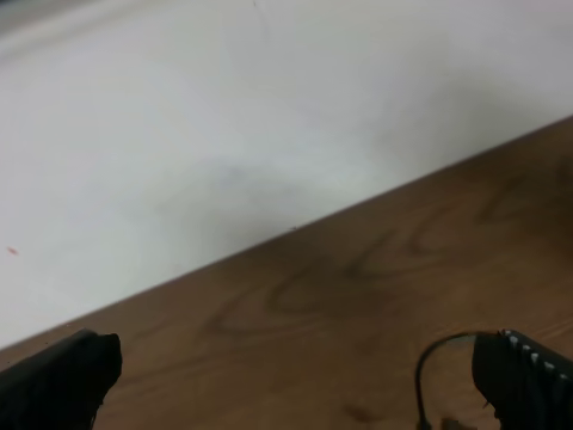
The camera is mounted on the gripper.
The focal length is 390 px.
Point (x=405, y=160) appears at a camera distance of 554 millimeters.
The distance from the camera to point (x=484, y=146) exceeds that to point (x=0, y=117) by 228 millimeters.
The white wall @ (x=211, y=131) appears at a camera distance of 429 millimeters.
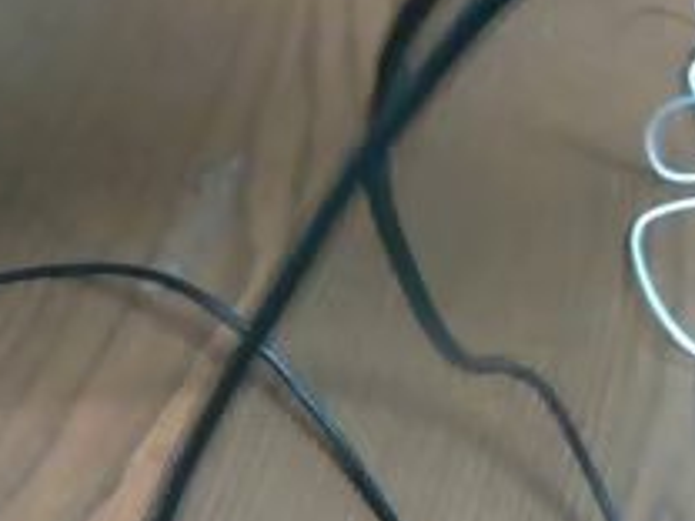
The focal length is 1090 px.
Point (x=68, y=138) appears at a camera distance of 456 millimeters.
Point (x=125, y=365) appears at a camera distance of 401 millimeters.
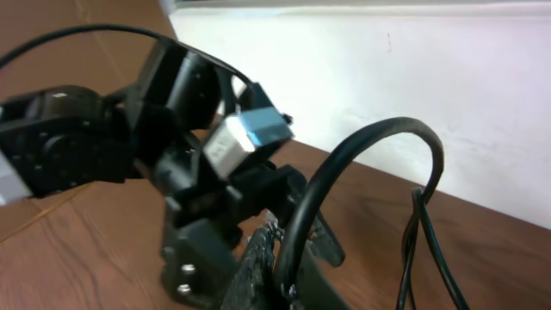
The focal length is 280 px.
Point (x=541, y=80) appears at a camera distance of 375 millimeters.
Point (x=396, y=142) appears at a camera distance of 593 millimeters.
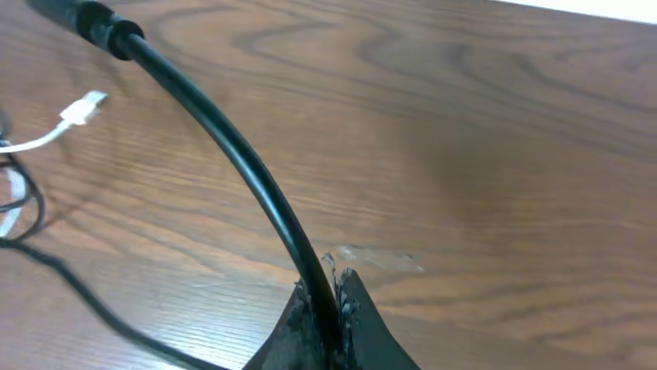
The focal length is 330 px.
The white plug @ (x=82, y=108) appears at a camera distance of 351 millimeters.
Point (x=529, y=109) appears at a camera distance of 343 millimeters.
